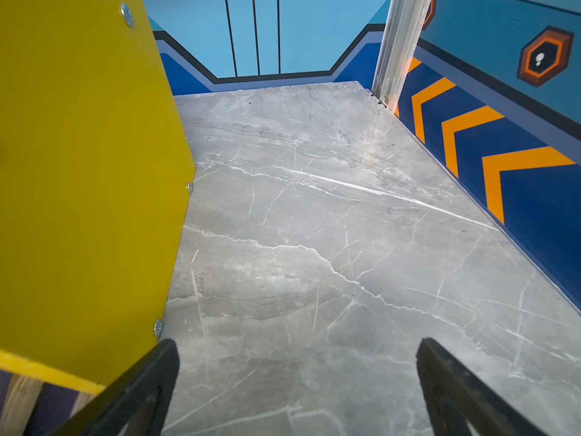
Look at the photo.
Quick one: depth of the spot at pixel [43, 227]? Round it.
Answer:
Roughly 9 cm.
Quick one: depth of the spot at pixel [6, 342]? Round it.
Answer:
Roughly 7 cm.
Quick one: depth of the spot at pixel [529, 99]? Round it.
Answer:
Roughly 24 cm.
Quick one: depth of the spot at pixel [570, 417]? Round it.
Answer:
Roughly 14 cm.
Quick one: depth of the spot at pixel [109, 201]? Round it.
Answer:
Roughly 12 cm.
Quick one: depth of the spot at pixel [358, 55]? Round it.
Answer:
Roughly 42 cm.
